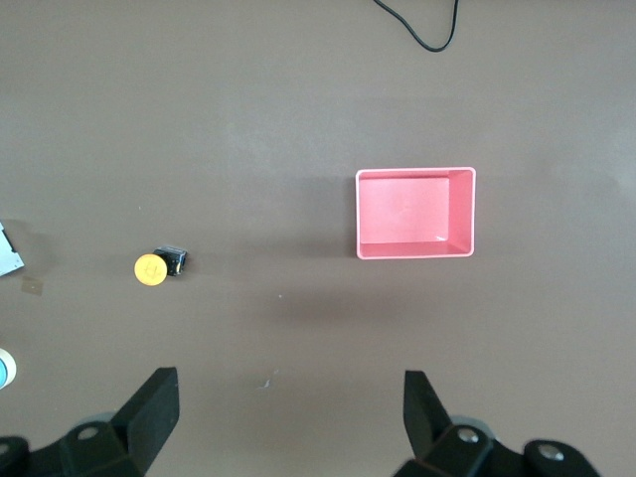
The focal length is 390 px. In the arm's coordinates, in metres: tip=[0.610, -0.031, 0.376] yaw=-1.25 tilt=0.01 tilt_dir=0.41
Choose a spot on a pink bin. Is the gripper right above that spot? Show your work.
Pink bin: pixel (415, 213)
Going straight down, the gripper lands at: (310, 255)
Error right in the picture ≈ 0.146 m
Error up in the picture ≈ 0.057 m
Picture right, in the arm's axes = (cos(yaw), sin(yaw)) = (cos(-1.25), sin(-1.25)) = (0.315, -0.949)
Picture up, in the arm's axes = (-sin(yaw), cos(yaw)) = (0.949, 0.315)
Move = error right × picture right + error up × picture up = 0.146 × (0.315, -0.949) + 0.057 × (0.949, 0.315) = (0.100, -0.121) m
New position = tip + move = (0.610, -0.031) + (0.100, -0.121) = (0.710, -0.152) m
Distance to move = √(0.100² + (-0.121)²) = 0.157 m
Lined up (within 0.02 m)? 0.157 ≥ 0.02, so no
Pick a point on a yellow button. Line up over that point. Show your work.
Yellow button: pixel (151, 268)
Going straight down, the gripper lands at: (310, 255)
Error right in the picture ≈ -0.191 m
Error up in the picture ≈ -0.003 m
Picture right, in the arm's axes = (cos(yaw), sin(yaw)) = (cos(-1.25), sin(-1.25)) = (0.315, -0.949)
Picture up, in the arm's axes = (-sin(yaw), cos(yaw)) = (0.949, 0.315)
Move = error right × picture right + error up × picture up = -0.191 × (0.315, -0.949) + (-0.003) × (0.949, 0.315) = (-0.063, 0.180) m
New position = tip + move = (0.610, -0.031) + (-0.063, 0.180) = (0.547, 0.149) m
Distance to move = √((-0.063)² + 0.180²) = 0.191 m
Already lined up (within 0.02 m)? 0.191 ≥ 0.02, so no
